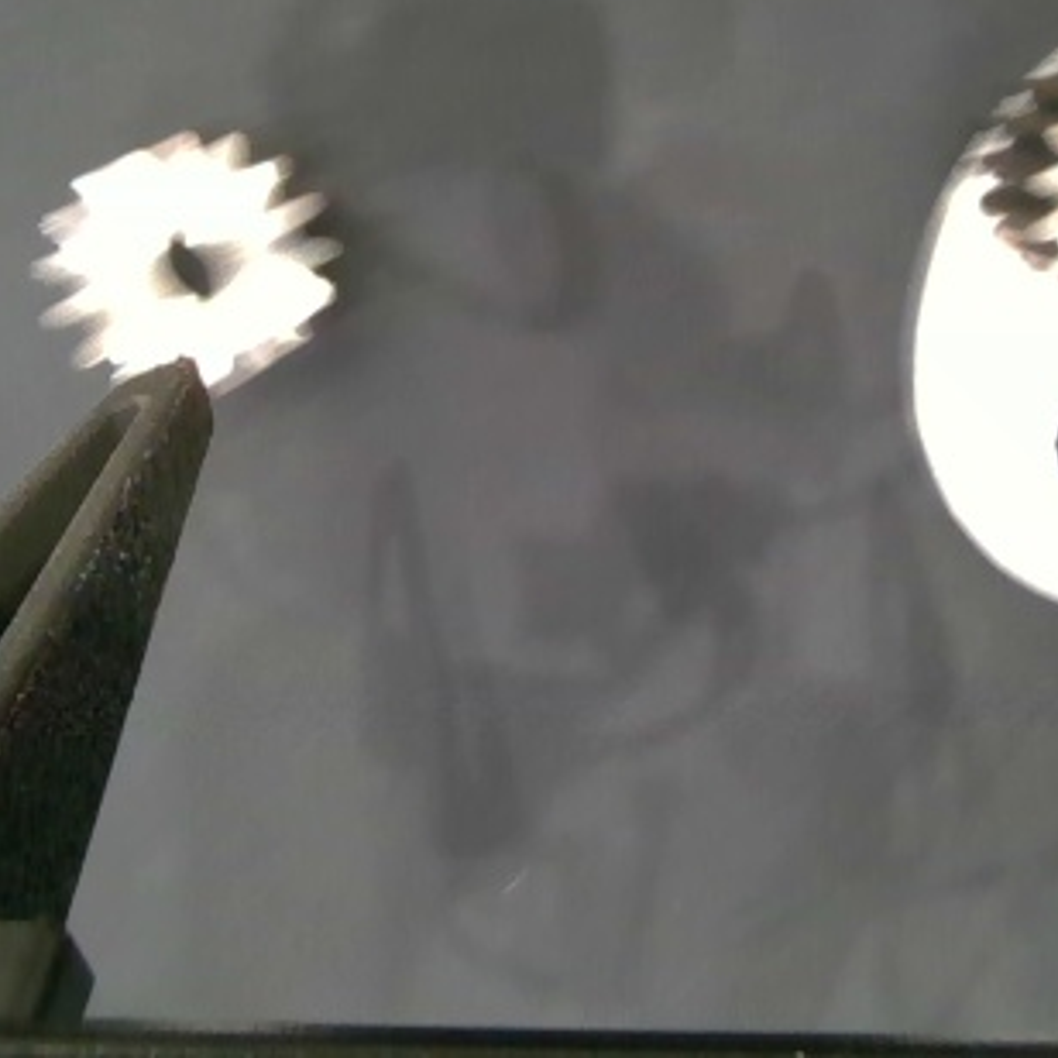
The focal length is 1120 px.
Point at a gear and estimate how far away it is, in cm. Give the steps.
Location: (187, 255)
Opposite edges: (128, 154), (240, 379)
Apparent span = √((240 - 128)² + (379 - 154)²) = 251 px
True span ≈ 4.2 cm
Depth = focal length × true span / apparent span = 1120 × 4.2 / 251 = 18.7 cm
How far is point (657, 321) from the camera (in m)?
0.231
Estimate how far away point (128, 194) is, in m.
0.187
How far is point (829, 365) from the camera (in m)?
0.237
